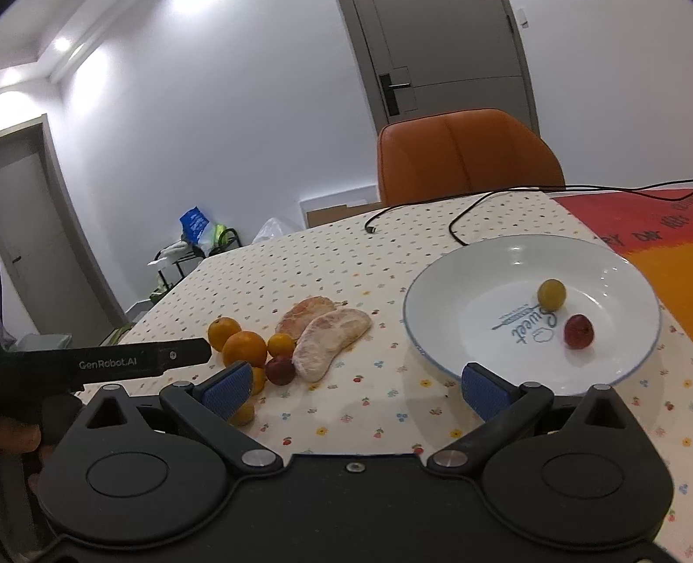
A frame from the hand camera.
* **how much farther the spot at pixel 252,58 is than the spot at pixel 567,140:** 33.3 cm
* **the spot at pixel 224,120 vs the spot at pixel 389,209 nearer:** the spot at pixel 389,209
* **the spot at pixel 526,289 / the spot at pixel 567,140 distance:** 136.3 cm
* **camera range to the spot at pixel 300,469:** 5.4 cm
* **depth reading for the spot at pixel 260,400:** 25.6 cm
